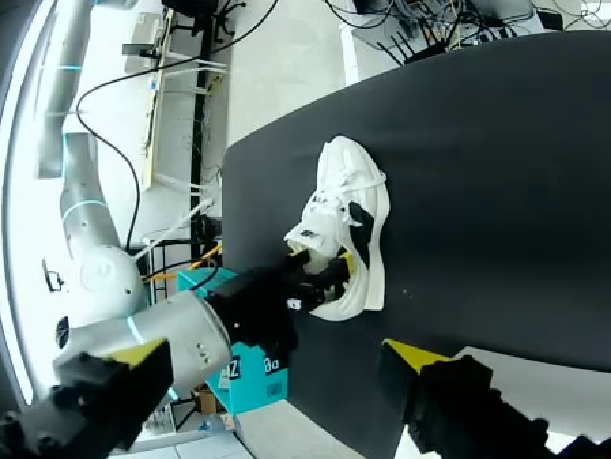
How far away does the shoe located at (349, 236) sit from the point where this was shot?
Approximately 40.5 centimeters.

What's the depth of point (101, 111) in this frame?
Approximately 245.8 centimeters.

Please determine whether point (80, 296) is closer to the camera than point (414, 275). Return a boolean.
True

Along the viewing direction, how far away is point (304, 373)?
Approximately 59.0 centimeters.

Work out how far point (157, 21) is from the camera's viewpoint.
Approximately 266.1 centimeters.

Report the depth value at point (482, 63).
Approximately 28.3 centimeters.

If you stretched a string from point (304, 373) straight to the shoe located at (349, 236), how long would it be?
Approximately 37.0 centimeters.

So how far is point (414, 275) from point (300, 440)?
Approximately 218.7 centimeters.

